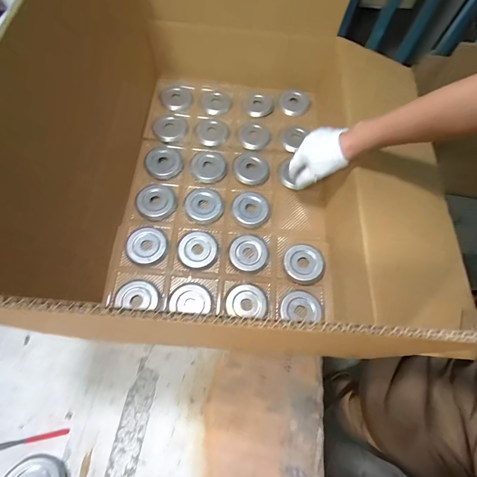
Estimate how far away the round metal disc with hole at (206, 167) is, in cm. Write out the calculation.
Edges: (190, 167), (227, 167)
Actual size ~ 8.2 cm
Apparent size = 227 - 190 = 37 px
Focal length ~ 290 px
Distance from the camera = focal length * actual size / apparent size = 290 * 8.2 / 37 = 64.3 cm
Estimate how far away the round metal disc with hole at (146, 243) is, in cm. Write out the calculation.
Edges: (125, 245), (167, 245)
Actual size ~ 8.2 cm
Apparent size = 167 - 125 = 42 px
Distance from the camera = focal length * actual size / apparent size = 290 * 8.2 / 42 = 56.6 cm
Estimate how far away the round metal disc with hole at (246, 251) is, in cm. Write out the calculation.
Edges: (228, 253), (268, 253)
Actual size ~ 7.9 cm
Apparent size = 268 - 228 = 40 px
Distance from the camera = focal length * actual size / apparent size = 290 * 7.9 / 40 = 57.3 cm
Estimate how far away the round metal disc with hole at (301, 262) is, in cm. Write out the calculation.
Edges: (283, 264), (324, 264)
Actual size ~ 8.0 cm
Apparent size = 324 - 283 = 41 px
Distance from the camera = focal length * actual size / apparent size = 290 * 8.0 / 41 = 56.6 cm
